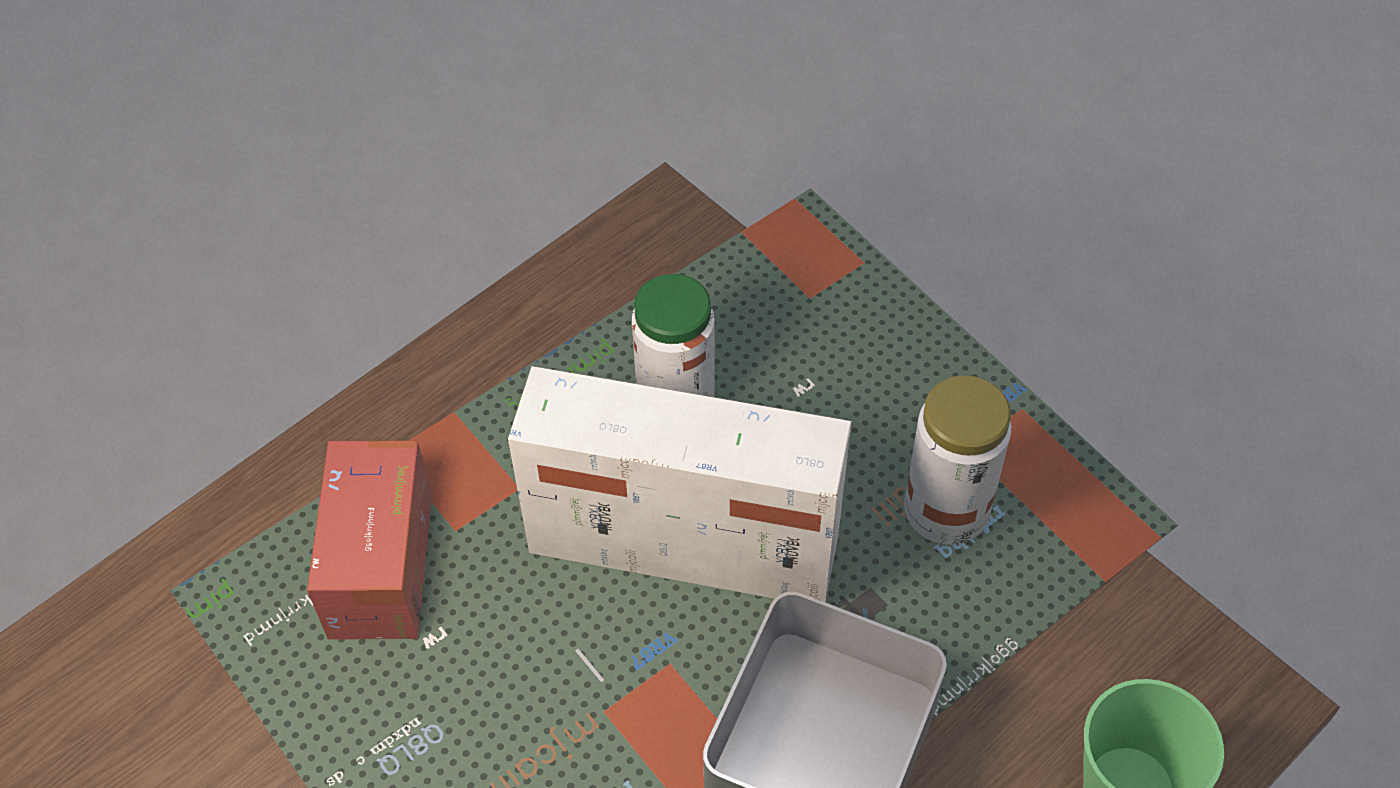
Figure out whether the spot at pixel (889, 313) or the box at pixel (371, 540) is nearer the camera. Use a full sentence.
Comparing how far the box at pixel (371, 540) and the spot at pixel (889, 313) are from the camera, the nearer is the box at pixel (371, 540).
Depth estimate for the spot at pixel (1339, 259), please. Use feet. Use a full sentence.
Measured from the camera, the spot at pixel (1339, 259) is 8.1 ft away.
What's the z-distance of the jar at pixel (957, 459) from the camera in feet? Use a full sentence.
The z-distance from the camera to the jar at pixel (957, 459) is 3.9 ft.
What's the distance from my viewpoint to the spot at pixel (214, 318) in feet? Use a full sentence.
From the lens, the spot at pixel (214, 318) is about 8.0 ft away.
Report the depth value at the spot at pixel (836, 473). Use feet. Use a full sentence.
The spot at pixel (836, 473) appears at a camera distance of 3.8 ft.
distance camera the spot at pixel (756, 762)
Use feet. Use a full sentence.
The range from the camera to the spot at pixel (756, 762) is 3.9 ft.
